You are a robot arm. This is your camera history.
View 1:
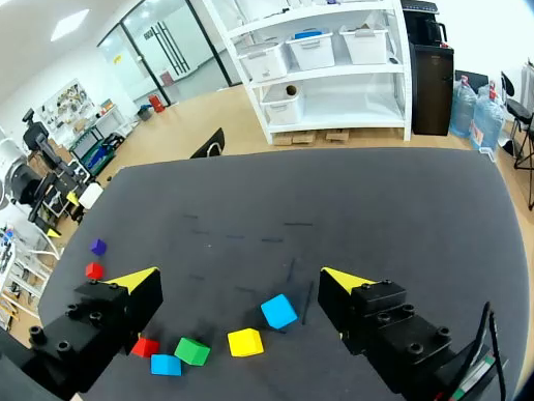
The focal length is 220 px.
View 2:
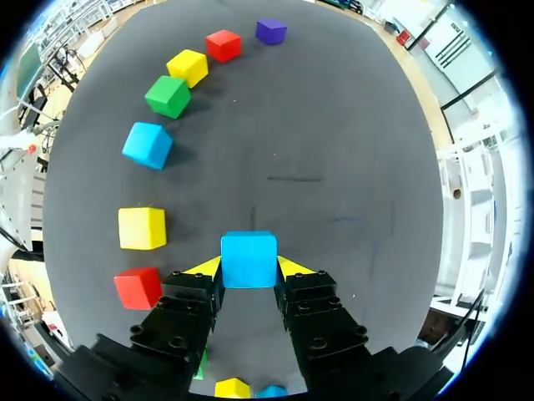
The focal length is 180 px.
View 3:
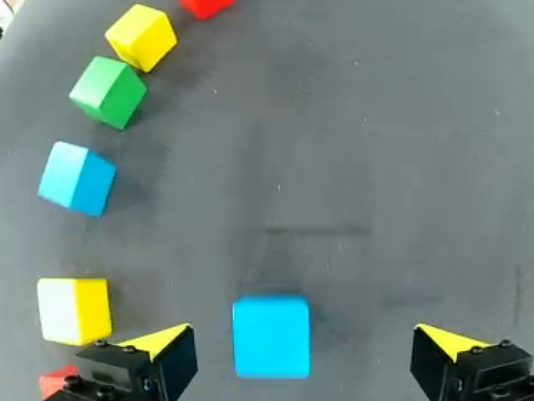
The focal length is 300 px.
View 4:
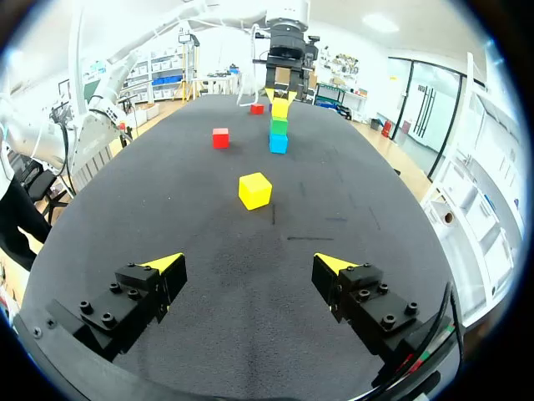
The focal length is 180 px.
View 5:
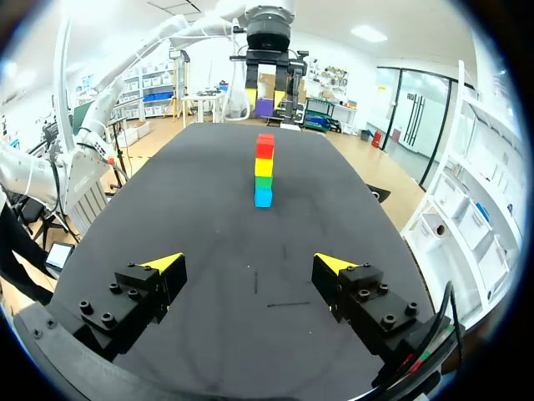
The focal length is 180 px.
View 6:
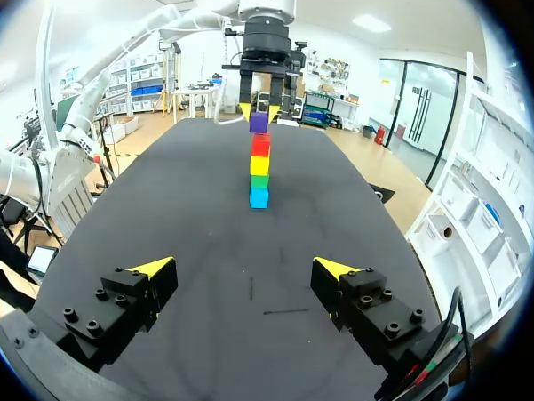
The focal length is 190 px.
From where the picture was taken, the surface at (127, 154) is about 80.7 inches away.
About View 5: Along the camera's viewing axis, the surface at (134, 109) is 150.7 inches out.
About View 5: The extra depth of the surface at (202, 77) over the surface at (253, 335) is 135.0 inches.
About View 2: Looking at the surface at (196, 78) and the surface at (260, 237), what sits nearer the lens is the surface at (260, 237).
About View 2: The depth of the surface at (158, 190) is 5.5 inches.
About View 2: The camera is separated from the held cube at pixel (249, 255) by 3.4 inches.
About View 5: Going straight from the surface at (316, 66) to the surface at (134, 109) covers 198.6 inches.
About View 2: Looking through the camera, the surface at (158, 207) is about 5.4 inches away.
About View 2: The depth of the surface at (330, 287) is 2.5 inches.
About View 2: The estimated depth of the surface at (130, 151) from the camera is 4.4 inches.
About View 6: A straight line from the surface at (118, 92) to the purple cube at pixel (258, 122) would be 226.7 inches long.
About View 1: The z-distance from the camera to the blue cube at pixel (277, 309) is 8.9 inches.
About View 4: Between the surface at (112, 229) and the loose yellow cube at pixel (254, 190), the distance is 7.5 inches.
